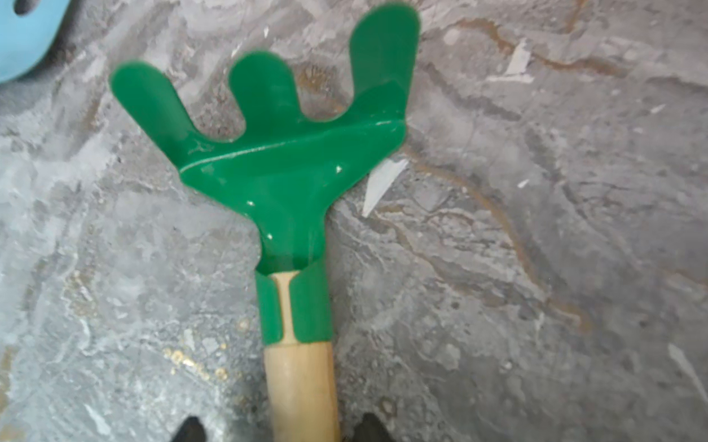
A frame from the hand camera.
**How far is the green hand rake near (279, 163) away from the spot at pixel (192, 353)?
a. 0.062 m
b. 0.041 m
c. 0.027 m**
a.

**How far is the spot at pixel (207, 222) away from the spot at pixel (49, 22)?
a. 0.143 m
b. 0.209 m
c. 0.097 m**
c.

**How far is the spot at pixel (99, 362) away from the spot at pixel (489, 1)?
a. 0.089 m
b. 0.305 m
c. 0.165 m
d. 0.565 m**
c.

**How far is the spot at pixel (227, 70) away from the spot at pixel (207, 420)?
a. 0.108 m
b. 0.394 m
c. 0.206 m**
a.

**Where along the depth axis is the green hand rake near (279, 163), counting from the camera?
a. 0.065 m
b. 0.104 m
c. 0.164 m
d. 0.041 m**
b.

